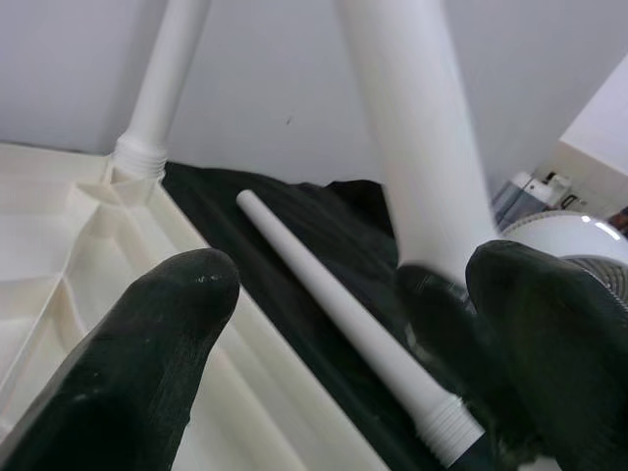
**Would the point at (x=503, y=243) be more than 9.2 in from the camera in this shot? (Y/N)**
N

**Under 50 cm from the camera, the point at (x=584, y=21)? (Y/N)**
N

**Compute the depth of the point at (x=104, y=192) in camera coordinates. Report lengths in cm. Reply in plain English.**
The point at (x=104, y=192) sits 34.9 cm from the camera.

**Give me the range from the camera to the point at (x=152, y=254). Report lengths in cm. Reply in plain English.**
The point at (x=152, y=254) is at a depth of 33.1 cm.

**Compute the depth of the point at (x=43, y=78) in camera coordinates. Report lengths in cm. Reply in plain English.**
Looking through the camera, the point at (x=43, y=78) is about 34.0 cm away.

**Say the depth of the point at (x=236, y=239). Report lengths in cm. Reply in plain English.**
The point at (x=236, y=239) appears at a camera distance of 45.1 cm.

